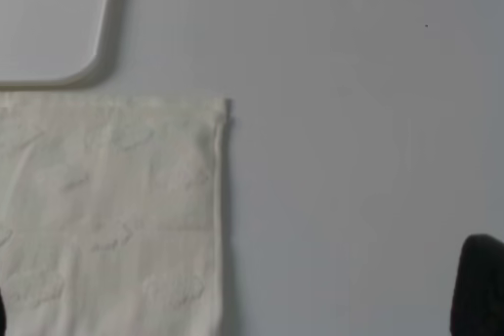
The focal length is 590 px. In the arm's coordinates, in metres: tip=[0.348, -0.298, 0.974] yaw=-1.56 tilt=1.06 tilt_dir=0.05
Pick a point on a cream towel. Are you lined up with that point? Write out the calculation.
Cream towel: pixel (79, 200)
Where the gripper would land, going straight down: below the image
Offset right in the image ≈ -0.113 m
Offset up in the image ≈ 0.160 m
Image right, in the arm's axes = (cos(yaw), sin(yaw)) = (cos(-1.56), sin(-1.56)) = (0.011, -1.000)
Image up, in the arm's axes = (-sin(yaw), cos(yaw)) = (1.000, 0.011)
Move = offset right × image right + offset up × image up = -0.113 × (0.011, -1.000) + 0.160 × (1.000, 0.011) = (0.159, 0.115) m
New position = tip + move = (0.348, -0.298) + (0.159, 0.115) = (0.507, -0.183) m
Distance to move = √(0.159² + 0.115²) = 0.196 m
Lined up (within 0.02 m)? 0.196 ≥ 0.02, so no
